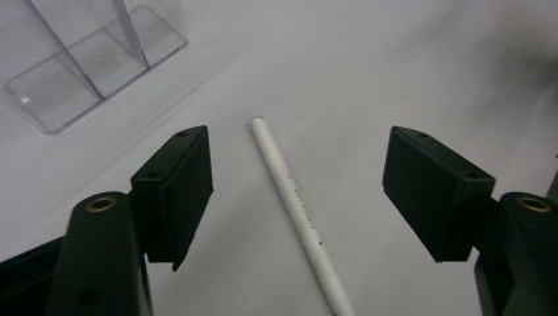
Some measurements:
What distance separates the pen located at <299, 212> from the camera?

19.3 centimetres.

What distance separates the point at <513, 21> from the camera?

30.8 centimetres.

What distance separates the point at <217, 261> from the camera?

18.2 centimetres.

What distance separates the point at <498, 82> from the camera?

27.2 centimetres.

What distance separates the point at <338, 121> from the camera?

23.3 centimetres.

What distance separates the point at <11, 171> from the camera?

18.7 centimetres.

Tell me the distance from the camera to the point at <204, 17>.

25.7 centimetres.

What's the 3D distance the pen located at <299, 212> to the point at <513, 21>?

32.5 centimetres.

